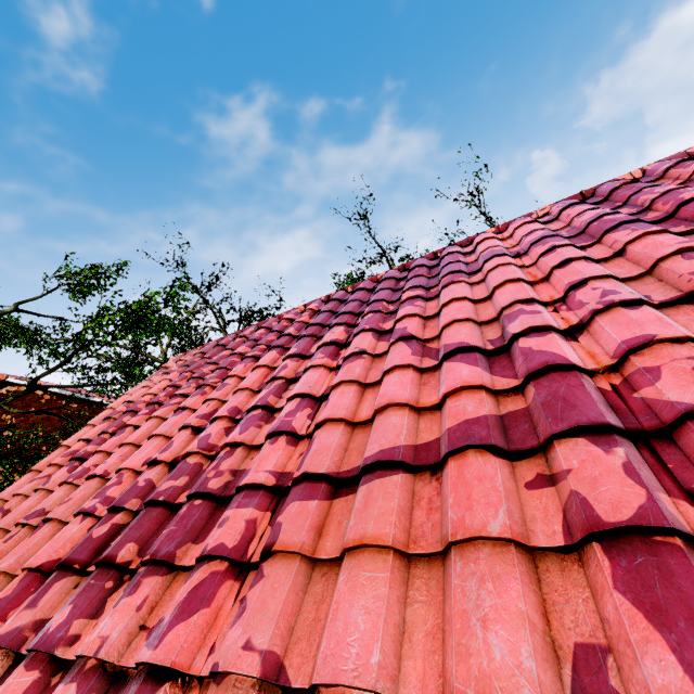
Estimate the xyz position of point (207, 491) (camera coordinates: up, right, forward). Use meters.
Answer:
(-1.06, -1.02, 2.54)

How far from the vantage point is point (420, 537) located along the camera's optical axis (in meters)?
1.59

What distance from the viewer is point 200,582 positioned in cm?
185

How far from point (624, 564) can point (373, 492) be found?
1030mm

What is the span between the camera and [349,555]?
1609 millimetres

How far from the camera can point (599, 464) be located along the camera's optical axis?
141 cm

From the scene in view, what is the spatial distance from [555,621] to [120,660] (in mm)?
2027

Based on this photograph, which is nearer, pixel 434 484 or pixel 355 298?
pixel 434 484

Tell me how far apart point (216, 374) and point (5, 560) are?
2.69m

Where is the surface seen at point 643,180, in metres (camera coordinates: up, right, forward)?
(2.06, 3.67, 4.29)

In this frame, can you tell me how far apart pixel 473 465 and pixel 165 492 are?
243 cm

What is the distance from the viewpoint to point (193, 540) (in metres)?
2.27

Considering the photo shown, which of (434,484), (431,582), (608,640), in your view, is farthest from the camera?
(434,484)

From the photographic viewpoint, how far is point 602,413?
1617 mm

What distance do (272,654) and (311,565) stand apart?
1.25 ft

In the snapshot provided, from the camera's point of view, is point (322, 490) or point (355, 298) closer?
point (322, 490)

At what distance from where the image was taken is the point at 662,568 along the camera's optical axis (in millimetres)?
1064

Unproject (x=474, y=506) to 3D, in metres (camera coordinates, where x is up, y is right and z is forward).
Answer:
(-0.68, 0.55, 1.49)

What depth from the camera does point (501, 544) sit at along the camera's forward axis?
135 centimetres

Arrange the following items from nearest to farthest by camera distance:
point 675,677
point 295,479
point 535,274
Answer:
point 675,677 → point 295,479 → point 535,274

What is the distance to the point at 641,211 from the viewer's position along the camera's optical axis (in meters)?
3.45

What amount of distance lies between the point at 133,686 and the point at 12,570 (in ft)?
7.96

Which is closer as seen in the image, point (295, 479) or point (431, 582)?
point (431, 582)
